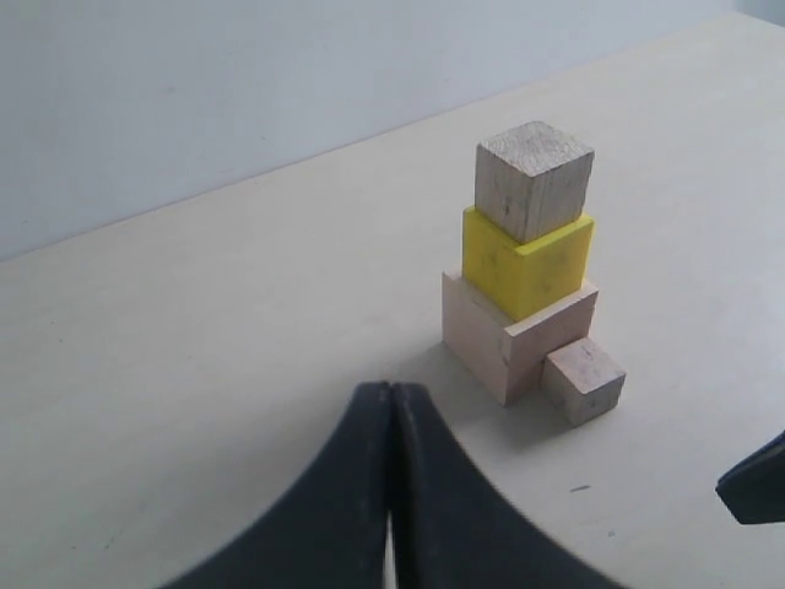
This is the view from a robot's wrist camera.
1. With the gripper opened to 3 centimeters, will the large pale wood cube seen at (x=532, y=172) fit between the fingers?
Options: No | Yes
No
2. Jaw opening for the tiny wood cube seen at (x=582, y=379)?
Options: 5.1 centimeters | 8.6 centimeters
5.1 centimeters
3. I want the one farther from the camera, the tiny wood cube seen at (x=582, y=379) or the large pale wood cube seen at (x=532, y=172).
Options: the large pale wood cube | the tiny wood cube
the tiny wood cube
